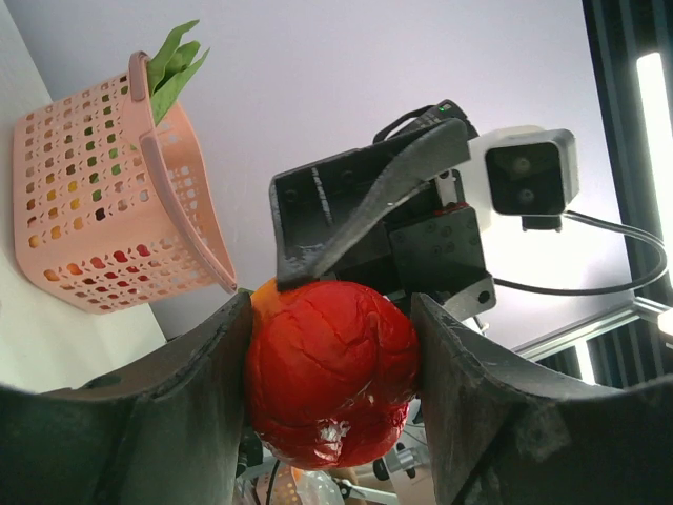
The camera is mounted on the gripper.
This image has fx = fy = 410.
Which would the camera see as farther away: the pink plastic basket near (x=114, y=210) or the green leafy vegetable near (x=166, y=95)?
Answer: the green leafy vegetable
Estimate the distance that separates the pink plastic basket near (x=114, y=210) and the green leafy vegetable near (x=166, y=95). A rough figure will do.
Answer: 7 in
